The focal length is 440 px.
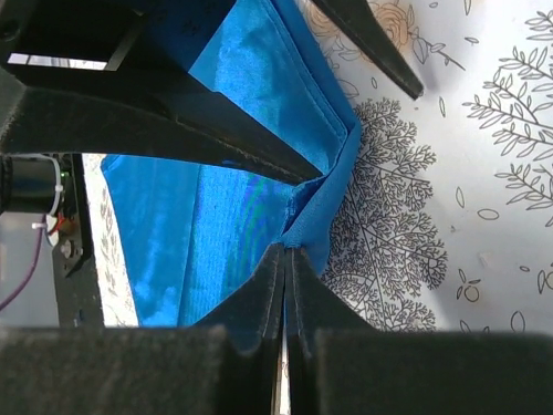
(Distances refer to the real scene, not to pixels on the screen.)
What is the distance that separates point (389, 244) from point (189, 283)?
155 mm

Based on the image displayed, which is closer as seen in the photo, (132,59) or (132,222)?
(132,59)

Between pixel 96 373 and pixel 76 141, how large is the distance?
0.10 meters

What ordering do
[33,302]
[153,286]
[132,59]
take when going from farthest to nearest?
1. [33,302]
2. [153,286]
3. [132,59]

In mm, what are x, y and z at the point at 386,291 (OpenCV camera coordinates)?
(47, 36, 184)

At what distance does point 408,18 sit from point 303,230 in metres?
0.10

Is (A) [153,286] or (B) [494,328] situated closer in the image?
(B) [494,328]

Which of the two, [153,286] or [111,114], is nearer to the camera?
[111,114]

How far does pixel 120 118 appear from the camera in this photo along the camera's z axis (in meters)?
0.12

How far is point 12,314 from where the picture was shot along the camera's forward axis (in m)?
0.68

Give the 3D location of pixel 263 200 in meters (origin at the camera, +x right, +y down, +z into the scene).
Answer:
(-0.007, -0.004, 0.241)

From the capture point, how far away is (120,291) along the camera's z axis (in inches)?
15.06

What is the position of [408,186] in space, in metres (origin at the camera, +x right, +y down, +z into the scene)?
(0.055, -0.009, 0.178)

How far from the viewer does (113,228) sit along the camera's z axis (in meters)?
0.40

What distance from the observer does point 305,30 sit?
0.22 meters

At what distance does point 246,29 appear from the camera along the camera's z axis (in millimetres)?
250

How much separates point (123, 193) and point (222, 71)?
164 mm

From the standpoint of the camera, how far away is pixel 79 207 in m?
0.47

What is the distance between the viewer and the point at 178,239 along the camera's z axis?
0.30 metres

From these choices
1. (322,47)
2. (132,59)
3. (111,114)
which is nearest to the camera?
(111,114)

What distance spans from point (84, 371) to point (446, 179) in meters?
0.16

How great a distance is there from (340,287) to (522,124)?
0.338 feet

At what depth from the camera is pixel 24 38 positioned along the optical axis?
12.4cm
